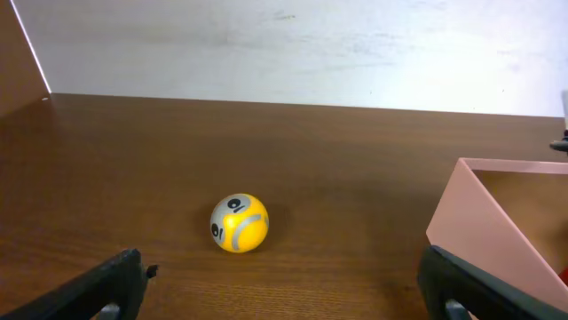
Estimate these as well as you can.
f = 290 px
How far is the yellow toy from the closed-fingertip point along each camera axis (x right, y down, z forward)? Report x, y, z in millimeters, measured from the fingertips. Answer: -42, 20, 179
